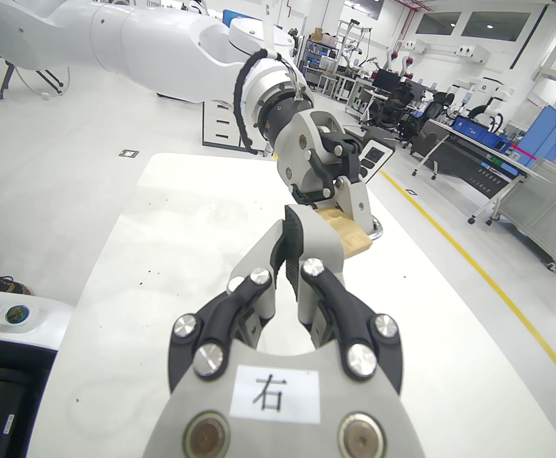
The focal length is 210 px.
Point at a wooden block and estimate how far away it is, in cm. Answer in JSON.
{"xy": [349, 238], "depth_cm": 14.5}
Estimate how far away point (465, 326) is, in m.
0.324
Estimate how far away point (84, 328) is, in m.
0.222
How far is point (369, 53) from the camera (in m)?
5.106
